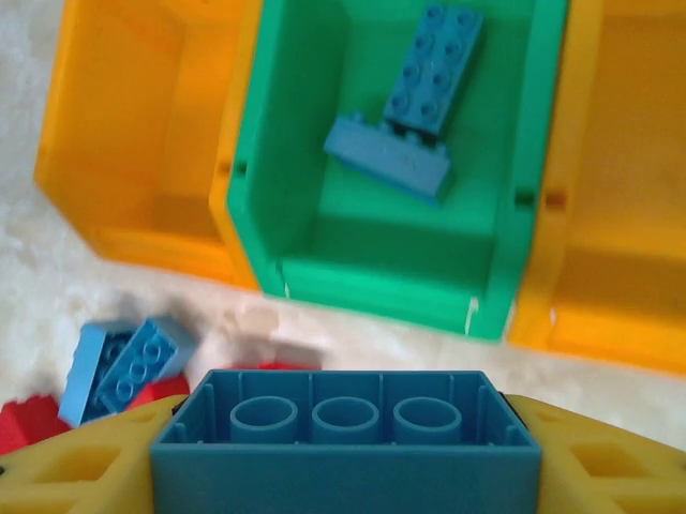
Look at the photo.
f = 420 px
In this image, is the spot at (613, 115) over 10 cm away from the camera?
yes
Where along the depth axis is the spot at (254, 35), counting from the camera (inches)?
7.2 in
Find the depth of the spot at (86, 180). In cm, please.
23.8 cm
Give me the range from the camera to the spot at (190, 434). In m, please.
0.082 m
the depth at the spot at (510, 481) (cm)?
6.1 cm
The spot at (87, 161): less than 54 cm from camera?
yes
